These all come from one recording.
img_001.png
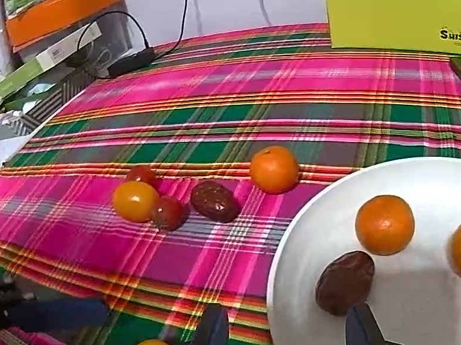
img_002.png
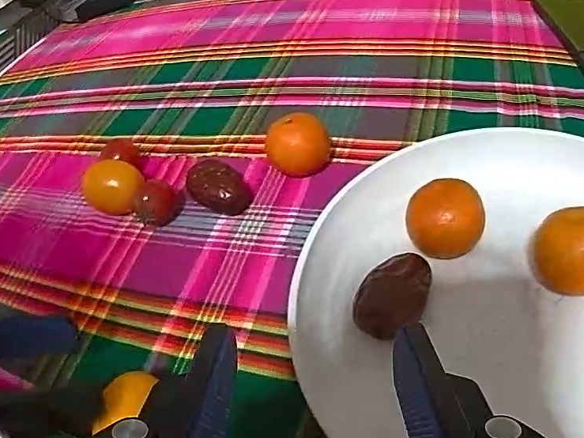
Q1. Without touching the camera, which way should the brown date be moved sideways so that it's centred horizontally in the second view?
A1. Left.

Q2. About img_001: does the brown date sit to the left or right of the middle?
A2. Right.

